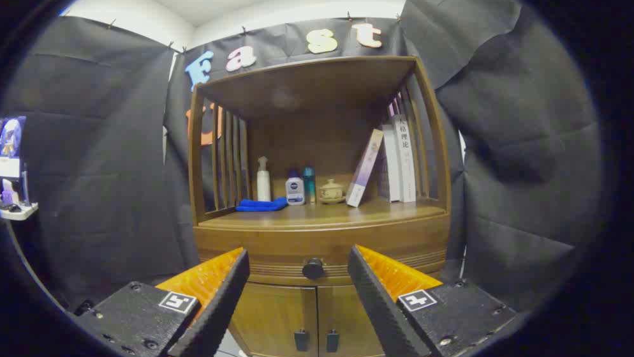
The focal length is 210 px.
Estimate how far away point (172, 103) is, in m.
1.105
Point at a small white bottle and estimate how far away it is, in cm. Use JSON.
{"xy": [296, 196], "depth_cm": 68.0}
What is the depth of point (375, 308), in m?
0.074
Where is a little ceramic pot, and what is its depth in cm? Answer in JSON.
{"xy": [330, 195], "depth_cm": 62.6}
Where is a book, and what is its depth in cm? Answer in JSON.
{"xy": [372, 148], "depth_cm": 52.0}
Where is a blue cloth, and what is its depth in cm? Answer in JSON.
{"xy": [250, 205], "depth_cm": 59.4}
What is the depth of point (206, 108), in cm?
107.4
